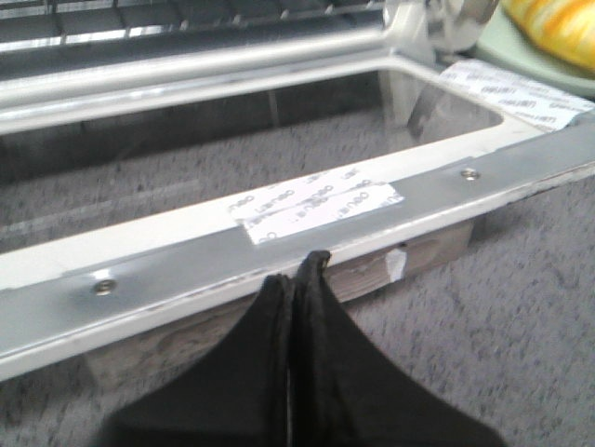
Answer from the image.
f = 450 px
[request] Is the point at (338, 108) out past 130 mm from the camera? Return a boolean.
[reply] True
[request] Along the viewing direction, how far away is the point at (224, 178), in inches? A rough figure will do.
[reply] The point at (224, 178) sits about 10 in away.
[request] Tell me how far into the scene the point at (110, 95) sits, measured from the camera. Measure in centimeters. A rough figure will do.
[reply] It's about 24 cm away.
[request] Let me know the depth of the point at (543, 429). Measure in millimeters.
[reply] The point at (543, 429) sits about 190 mm away.
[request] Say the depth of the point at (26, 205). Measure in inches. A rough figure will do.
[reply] About 9 in.
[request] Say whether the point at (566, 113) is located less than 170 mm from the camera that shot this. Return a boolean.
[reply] False
